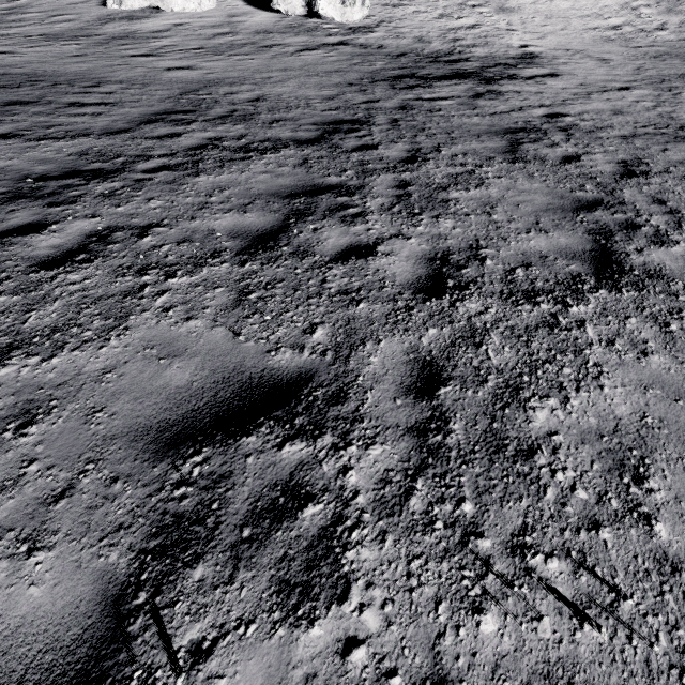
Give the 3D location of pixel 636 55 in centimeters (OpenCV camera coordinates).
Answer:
(1576, -1542, 1838)

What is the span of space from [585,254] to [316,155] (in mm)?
4917

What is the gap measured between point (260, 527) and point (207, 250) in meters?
3.17

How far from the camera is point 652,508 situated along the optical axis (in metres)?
2.10

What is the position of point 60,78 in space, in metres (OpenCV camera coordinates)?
(-8.79, -8.22, 10.67)

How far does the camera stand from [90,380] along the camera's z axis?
2.63m

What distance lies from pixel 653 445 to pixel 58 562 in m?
3.76

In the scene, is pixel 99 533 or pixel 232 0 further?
pixel 232 0

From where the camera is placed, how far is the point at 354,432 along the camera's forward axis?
2.38 m

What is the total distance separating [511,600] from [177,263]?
13.3 ft

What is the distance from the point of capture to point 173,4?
741 inches

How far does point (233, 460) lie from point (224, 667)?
99 cm

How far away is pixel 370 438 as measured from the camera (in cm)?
236

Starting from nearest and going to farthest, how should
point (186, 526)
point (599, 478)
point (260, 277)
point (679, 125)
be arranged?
1. point (186, 526)
2. point (599, 478)
3. point (260, 277)
4. point (679, 125)

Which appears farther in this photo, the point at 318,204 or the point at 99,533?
the point at 318,204

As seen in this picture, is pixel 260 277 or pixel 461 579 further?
pixel 260 277

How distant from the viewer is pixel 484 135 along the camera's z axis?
7.88 metres

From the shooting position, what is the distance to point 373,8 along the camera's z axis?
22.0 metres

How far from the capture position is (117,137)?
6992 mm

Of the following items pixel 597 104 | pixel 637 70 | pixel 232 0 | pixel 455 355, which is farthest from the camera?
pixel 232 0

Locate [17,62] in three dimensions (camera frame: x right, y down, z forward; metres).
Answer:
(-11.43, -9.84, 12.05)

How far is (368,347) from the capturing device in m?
2.98

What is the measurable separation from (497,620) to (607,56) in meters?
26.2
